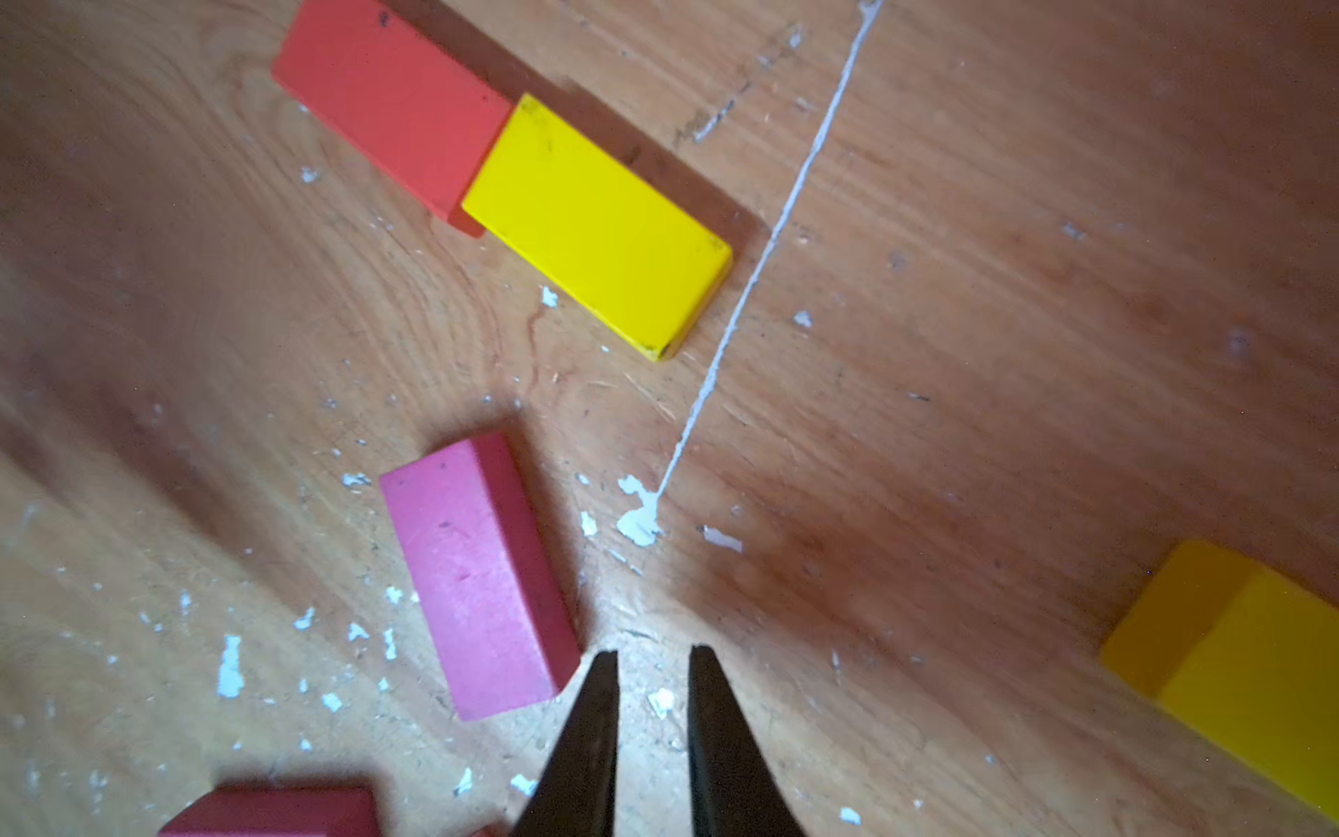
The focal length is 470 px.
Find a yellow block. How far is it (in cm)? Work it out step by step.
Pixel: (621, 248)
Edges: (491, 151), (701, 310)
Size in pixels = √((701 - 491)² + (310 - 151)²) = 263 px
True size ≈ 6.1 cm
Depth = focal length · true size / size in pixels = 470 · 6.1 / 263 = 10.9 cm
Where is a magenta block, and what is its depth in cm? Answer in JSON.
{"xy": [462, 515], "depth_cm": 11.3}
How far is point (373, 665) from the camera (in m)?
0.140
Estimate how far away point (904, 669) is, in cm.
11.0
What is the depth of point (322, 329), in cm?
13.9
